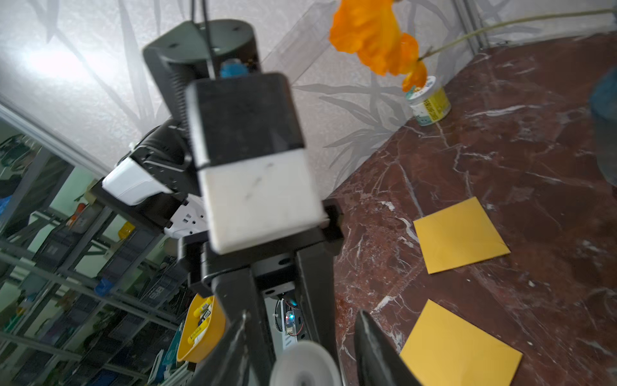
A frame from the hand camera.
[INFO] sideways move to the yellow envelope at (459, 237): Right: 26.1 centimetres.
[INFO] the yellow envelope at (459, 237) offset from the gripper tips along pointing direction: 23.2 centimetres.
